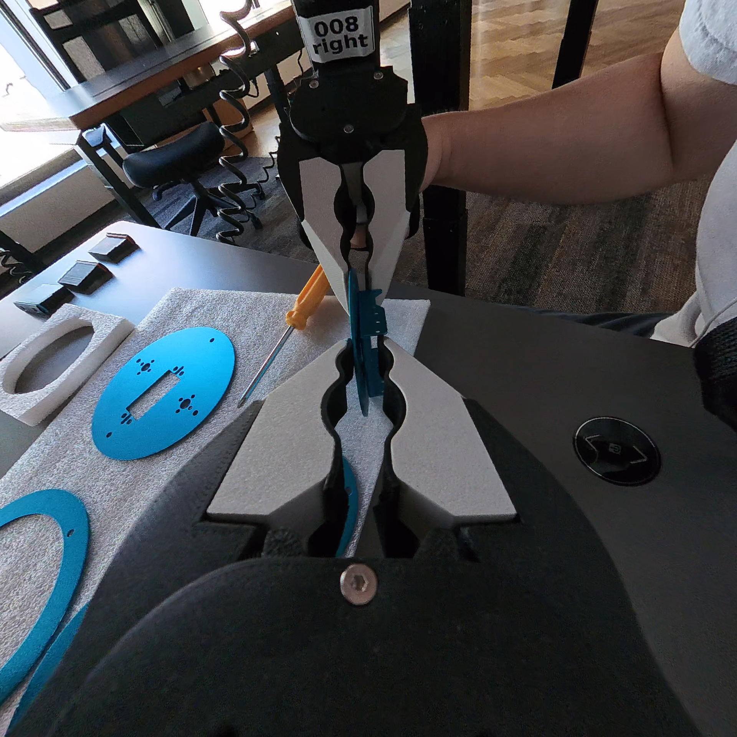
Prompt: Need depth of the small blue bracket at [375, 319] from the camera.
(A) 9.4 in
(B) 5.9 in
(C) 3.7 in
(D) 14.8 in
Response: B

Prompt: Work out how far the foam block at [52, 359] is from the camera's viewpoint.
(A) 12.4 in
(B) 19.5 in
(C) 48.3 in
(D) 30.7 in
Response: A

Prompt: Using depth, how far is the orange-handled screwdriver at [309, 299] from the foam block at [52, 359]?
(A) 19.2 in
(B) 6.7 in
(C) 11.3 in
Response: C

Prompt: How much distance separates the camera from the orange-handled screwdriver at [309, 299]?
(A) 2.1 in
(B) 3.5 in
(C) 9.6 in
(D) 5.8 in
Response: C

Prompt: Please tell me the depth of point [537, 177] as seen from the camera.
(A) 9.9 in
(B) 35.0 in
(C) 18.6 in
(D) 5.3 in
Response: A

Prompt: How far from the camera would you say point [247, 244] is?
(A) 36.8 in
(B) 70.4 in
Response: B

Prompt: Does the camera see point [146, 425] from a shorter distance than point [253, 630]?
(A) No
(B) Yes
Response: A

